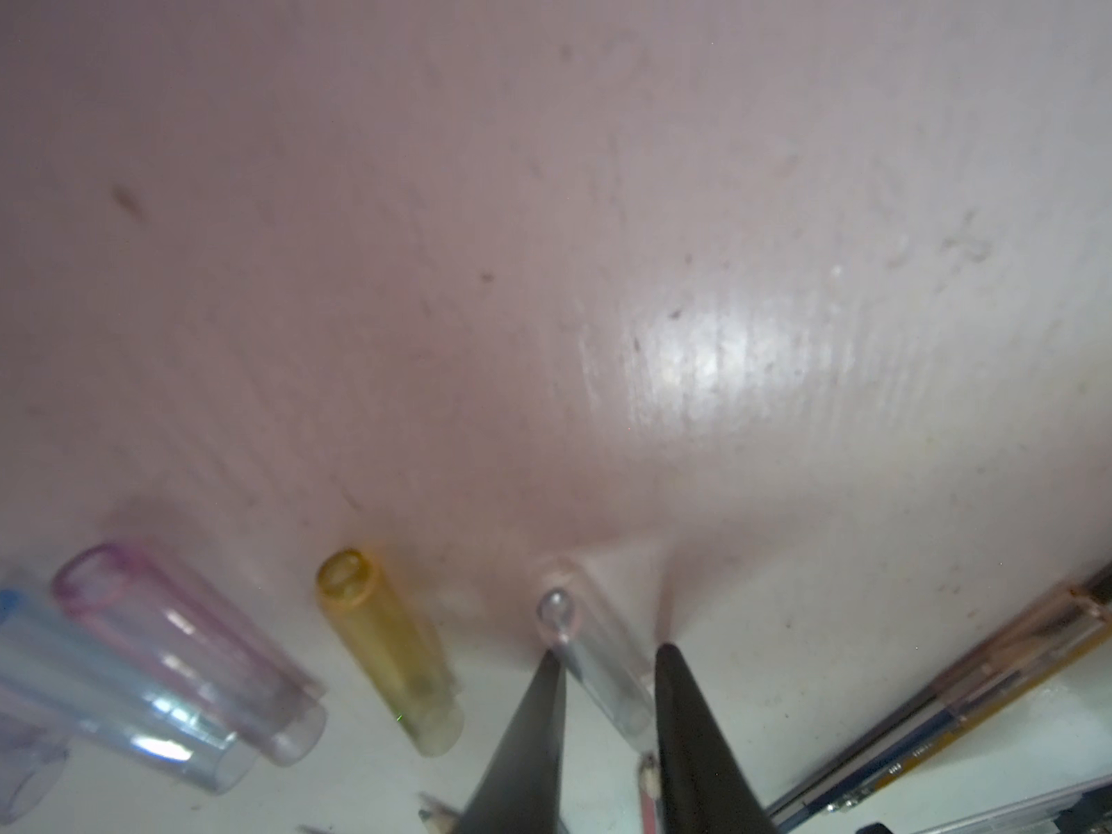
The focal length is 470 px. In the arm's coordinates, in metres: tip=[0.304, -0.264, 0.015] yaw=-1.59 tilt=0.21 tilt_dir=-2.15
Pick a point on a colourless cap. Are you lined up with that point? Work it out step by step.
Colourless cap: pixel (604, 682)
Going straight down, the gripper lands at: (608, 657)
Error right in the picture: about -0.001 m
Error up in the picture: about -0.008 m
Picture right, in the arm's axes = (cos(yaw), sin(yaw)) = (cos(-1.59), sin(-1.59)) = (-0.019, -1.000)
Picture up, in the arm's axes = (-sin(yaw), cos(yaw)) = (1.000, -0.019)
Move = error right * picture right + error up * picture up = -0.001 * (-0.019, -1.000) + (-0.008) * (1.000, -0.019) = (-0.008, 0.001) m
Target = tip + move = (0.304, -0.264) + (-0.008, 0.001) = (0.296, -0.263) m
Length of the move = sqrt((-0.008)^2 + 0.001^2) = 0.008 m
Lined up (within 0.02 m)? 0.008 < 0.02, so yes
